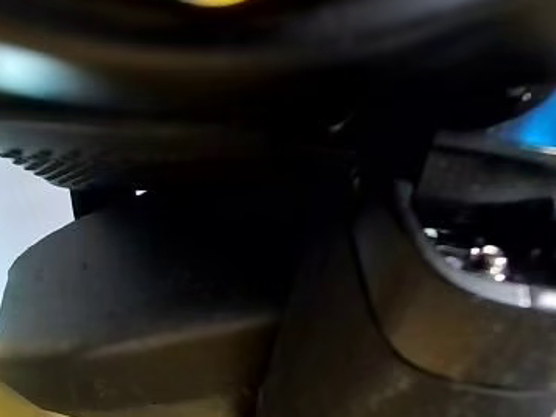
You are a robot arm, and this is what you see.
1. How much distance separates the camera from point (238,358)?
Options: 4.5 centimeters | 7.7 centimeters
7.7 centimeters
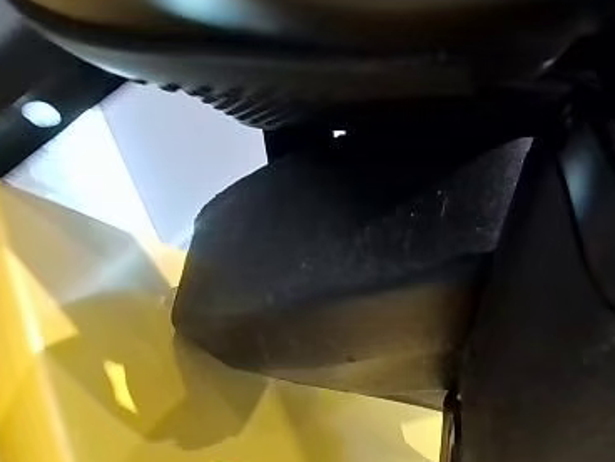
2. How much distance separates the camera from point (590,10)?
Options: 4.6 centimeters | 3.1 centimeters | 2.1 centimeters
4.6 centimeters
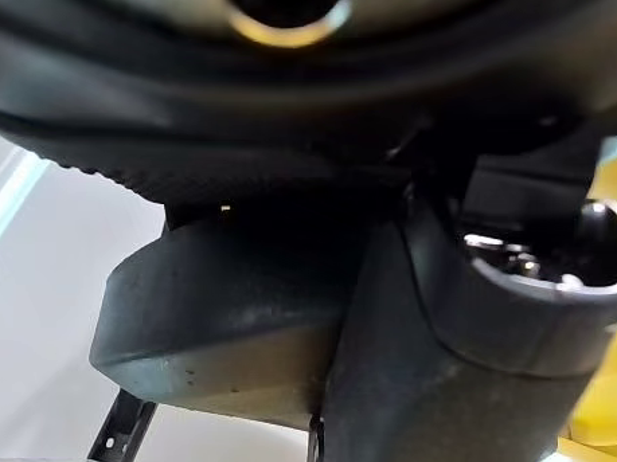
3. How much distance separates the camera from point (515,262)?
Options: 5.8 centimeters | 11.6 centimeters | 2.9 centimeters
5.8 centimeters
